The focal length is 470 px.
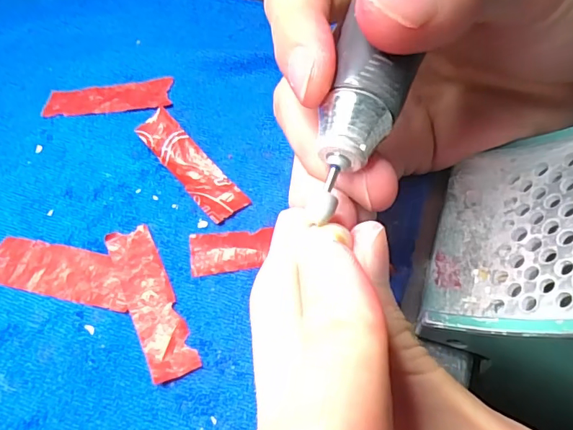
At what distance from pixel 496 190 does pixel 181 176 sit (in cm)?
12.0

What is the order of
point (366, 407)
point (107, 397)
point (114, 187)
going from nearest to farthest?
point (366, 407), point (107, 397), point (114, 187)

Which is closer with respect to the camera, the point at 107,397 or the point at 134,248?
the point at 107,397

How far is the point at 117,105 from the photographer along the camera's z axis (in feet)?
0.694

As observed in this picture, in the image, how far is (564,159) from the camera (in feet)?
0.508

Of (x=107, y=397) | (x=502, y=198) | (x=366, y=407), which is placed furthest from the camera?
(x=502, y=198)

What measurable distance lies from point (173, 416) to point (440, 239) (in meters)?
0.105

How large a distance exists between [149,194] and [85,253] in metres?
0.033

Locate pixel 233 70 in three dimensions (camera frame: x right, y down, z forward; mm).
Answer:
(-24, -67, 216)

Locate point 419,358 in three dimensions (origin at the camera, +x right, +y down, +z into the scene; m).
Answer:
(0.028, 0.030, 0.099)

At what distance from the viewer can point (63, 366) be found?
15.3 centimetres

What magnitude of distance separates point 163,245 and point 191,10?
14.1 centimetres

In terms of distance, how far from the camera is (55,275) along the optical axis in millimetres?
170

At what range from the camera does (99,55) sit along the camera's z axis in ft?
0.751

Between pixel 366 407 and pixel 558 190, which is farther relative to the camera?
pixel 558 190

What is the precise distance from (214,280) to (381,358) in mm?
100

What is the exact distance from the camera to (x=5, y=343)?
0.520ft

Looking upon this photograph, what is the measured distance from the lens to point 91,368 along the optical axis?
0.500 ft

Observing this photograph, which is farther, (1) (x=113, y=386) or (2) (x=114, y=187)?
(2) (x=114, y=187)

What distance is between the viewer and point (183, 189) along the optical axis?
18.5 cm

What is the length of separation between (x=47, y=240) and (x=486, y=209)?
0.162 m

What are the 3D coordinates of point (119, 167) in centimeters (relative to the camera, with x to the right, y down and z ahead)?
(-7.0, -2.0, 19.5)

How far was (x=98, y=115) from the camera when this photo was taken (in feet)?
0.692
